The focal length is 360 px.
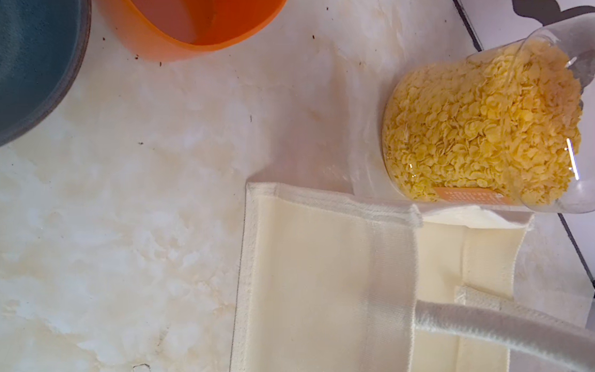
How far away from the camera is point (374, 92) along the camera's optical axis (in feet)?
1.242

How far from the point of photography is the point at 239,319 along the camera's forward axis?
10.98 inches

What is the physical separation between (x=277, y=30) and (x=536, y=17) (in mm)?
363

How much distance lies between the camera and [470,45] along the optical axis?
0.487m

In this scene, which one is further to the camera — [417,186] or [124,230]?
[417,186]

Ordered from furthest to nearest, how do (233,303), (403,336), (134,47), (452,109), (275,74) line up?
(452,109)
(275,74)
(233,303)
(134,47)
(403,336)

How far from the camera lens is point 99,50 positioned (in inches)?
8.70

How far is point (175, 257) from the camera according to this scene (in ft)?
0.812

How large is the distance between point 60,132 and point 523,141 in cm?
32.3

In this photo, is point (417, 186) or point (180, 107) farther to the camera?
point (417, 186)

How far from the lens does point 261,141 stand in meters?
0.295

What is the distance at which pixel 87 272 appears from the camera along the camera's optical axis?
21.2cm

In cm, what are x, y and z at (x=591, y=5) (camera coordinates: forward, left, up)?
(46.1, -32.4, 18.5)

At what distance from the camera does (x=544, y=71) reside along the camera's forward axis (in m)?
0.291

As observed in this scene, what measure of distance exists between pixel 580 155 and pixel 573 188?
1.07 inches

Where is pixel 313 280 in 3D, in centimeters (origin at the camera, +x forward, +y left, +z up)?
(22.0, -0.9, -5.5)

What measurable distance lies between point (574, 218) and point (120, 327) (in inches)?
31.98

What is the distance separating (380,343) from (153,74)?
0.690 feet

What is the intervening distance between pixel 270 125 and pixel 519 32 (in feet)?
1.278

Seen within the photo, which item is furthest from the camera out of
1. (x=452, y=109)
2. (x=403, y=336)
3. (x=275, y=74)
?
(x=452, y=109)

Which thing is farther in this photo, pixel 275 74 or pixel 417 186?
pixel 417 186

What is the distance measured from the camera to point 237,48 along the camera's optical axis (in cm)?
28.2

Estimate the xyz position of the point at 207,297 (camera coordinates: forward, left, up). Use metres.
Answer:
(0.262, 0.070, -0.080)
